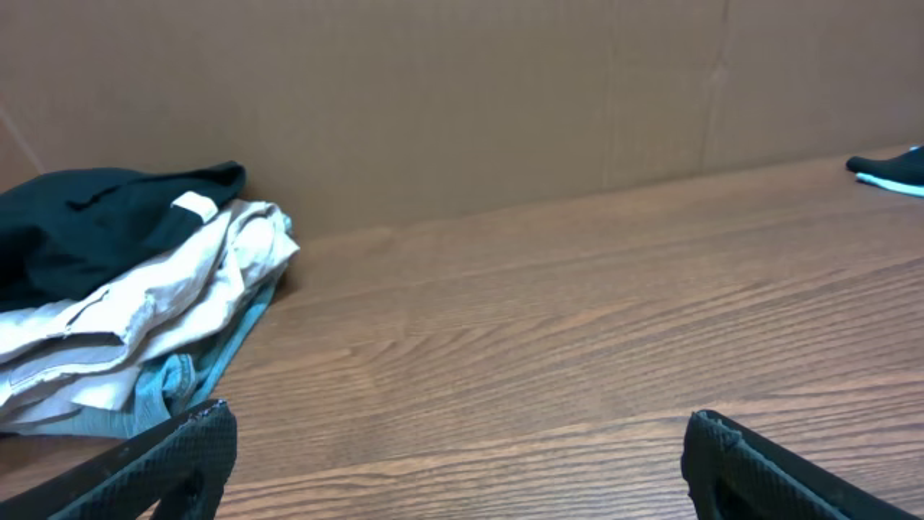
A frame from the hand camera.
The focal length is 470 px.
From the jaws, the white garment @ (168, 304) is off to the left as seen in the photo.
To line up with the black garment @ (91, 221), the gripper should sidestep left.
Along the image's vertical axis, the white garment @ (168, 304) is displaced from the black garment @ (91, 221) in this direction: down.
